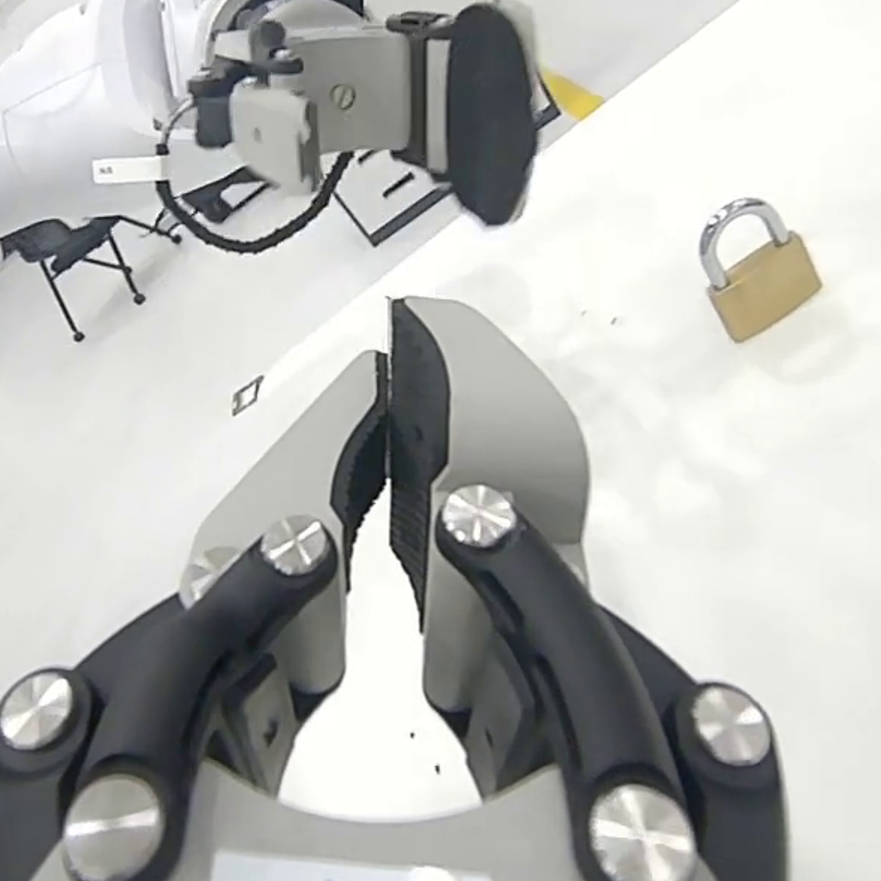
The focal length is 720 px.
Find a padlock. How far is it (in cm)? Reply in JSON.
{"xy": [769, 281], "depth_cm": 30.1}
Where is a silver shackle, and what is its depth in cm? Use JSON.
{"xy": [750, 204], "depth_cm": 29.2}
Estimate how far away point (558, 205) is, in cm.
49.7
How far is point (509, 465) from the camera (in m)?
0.097
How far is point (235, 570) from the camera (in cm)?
8.3
